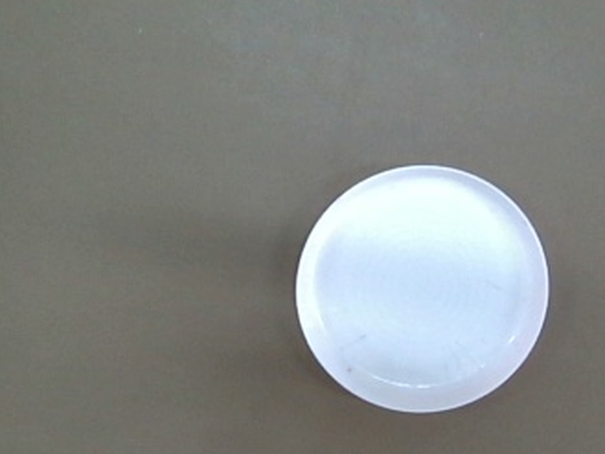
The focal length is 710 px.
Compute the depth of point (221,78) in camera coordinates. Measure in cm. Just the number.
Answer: 52.4
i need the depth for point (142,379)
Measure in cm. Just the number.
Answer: 55.9
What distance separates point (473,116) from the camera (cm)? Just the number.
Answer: 51.0
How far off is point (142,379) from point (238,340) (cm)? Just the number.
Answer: 8.1
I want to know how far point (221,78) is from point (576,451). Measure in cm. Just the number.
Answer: 39.4
